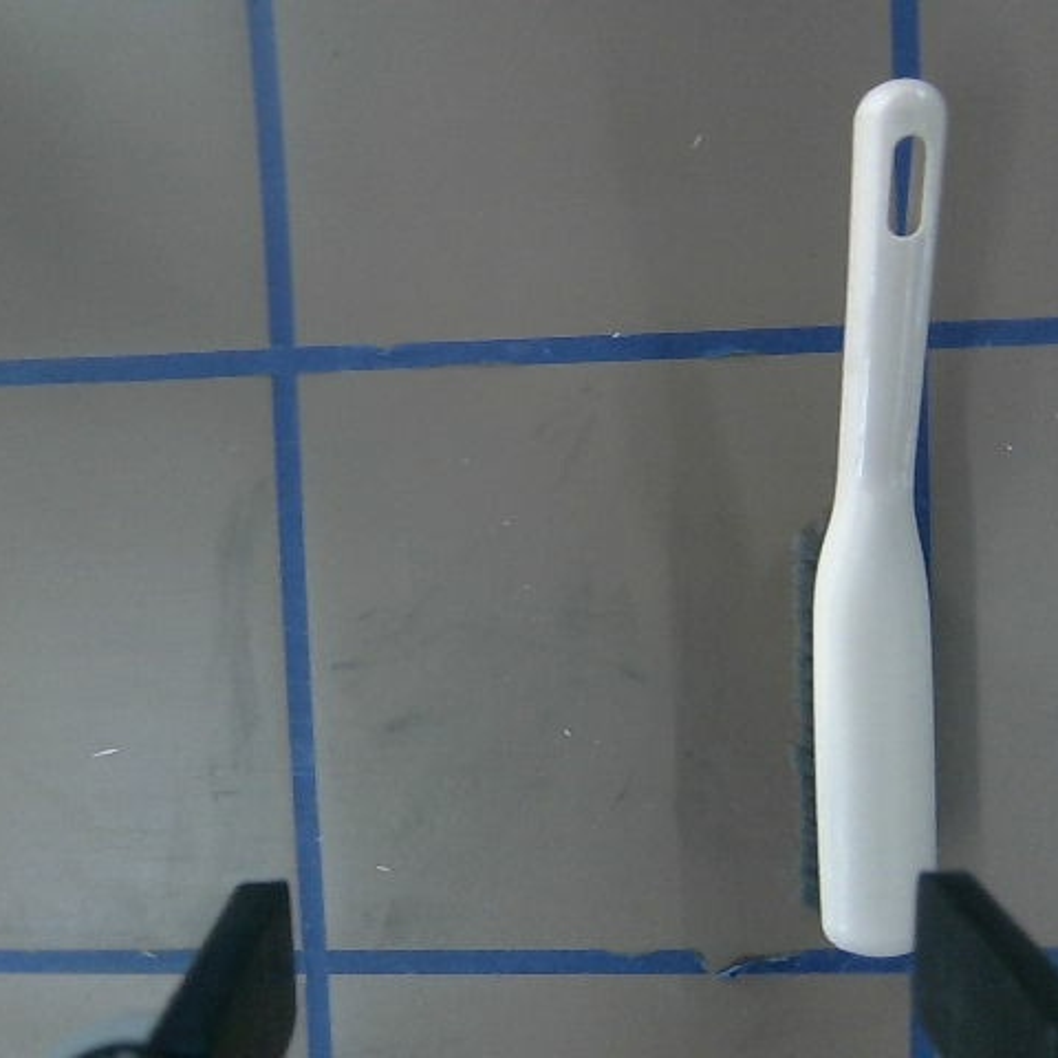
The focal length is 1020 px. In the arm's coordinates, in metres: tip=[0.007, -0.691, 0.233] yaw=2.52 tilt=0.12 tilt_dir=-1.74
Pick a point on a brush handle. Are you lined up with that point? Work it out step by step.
Brush handle: pixel (873, 688)
Where the gripper would land: (591, 682)
Error right in the image ≈ 0.090 m
Error up in the image ≈ 0.004 m
Image right, in the arm's axes = (cos(yaw), sin(yaw)) = (cos(2.52), sin(2.52)) = (-0.813, 0.582)
Image up, in the arm's axes = (-sin(yaw), cos(yaw)) = (-0.582, -0.813)
Move = error right · image right + error up · image up = 0.090 · (-0.813, 0.582) + 0.004 · (-0.582, -0.813) = (-0.075, 0.049) m
Goal = tip + move = (0.007, -0.691) + (-0.075, 0.049) = (-0.068, -0.642) m
Length of the move = √((-0.075)² + 0.049²) = 0.090 m
Lined up (within 0.02 m)? 0.090 ≥ 0.02, so no
